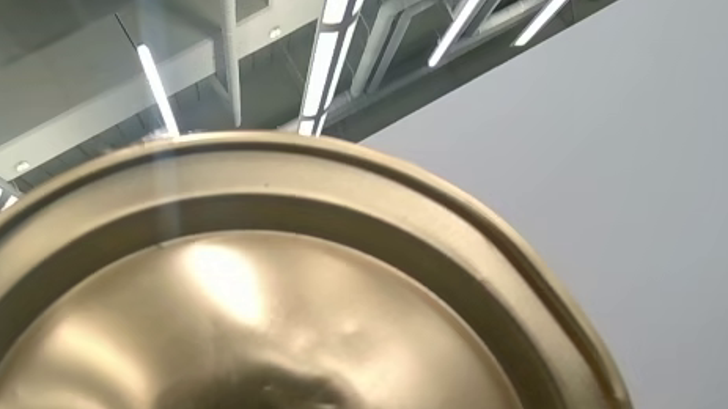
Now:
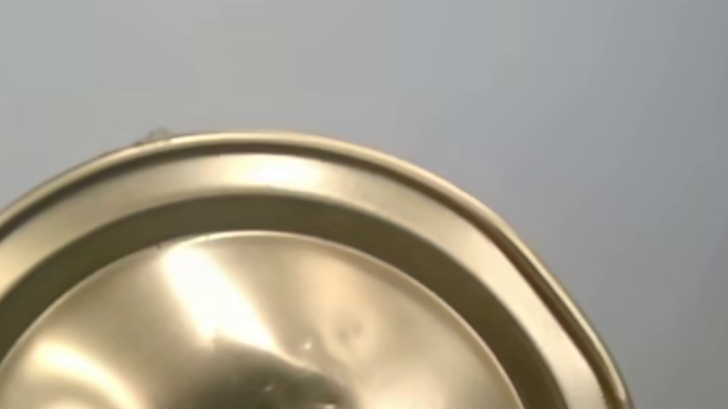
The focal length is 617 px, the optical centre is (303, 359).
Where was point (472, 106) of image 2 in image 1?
[611, 335]
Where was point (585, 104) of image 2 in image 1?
[720, 340]
